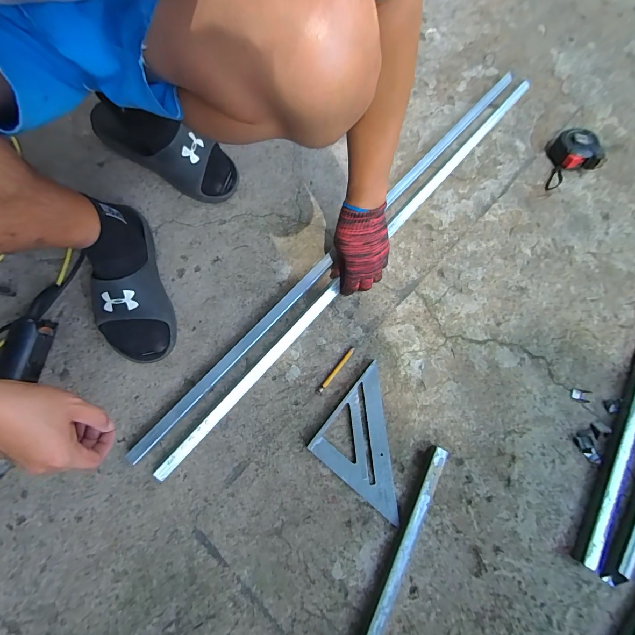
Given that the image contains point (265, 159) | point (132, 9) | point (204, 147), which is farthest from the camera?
point (265, 159)

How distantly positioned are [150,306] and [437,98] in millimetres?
727

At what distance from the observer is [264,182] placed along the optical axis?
2.108ft

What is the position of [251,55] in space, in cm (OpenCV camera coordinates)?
(-4.9, -19.7, 24.3)

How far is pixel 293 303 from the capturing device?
1.878 feet

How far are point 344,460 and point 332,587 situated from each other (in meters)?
0.170

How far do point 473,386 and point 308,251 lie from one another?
37.3 cm

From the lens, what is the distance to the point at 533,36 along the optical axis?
0.774 metres

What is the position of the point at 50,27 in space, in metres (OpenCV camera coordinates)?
(-0.249, -0.271, 0.298)

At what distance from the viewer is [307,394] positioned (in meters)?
0.540

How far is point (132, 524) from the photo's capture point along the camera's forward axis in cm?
47.1

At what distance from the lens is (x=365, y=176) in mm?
435

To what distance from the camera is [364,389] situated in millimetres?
538

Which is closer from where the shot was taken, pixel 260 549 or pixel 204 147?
pixel 260 549

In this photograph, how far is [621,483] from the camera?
0.514 m

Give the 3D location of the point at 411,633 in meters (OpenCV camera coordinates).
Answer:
(0.129, 0.438, 0.454)

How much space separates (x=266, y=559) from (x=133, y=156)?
0.704 metres

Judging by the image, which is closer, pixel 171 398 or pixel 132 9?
pixel 132 9

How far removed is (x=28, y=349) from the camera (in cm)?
48.2

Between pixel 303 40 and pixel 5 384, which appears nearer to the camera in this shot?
pixel 303 40

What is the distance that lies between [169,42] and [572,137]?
0.748m

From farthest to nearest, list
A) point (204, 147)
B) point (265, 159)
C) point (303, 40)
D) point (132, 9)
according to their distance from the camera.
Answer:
1. point (265, 159)
2. point (204, 147)
3. point (132, 9)
4. point (303, 40)

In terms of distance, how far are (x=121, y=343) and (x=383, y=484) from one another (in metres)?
0.469
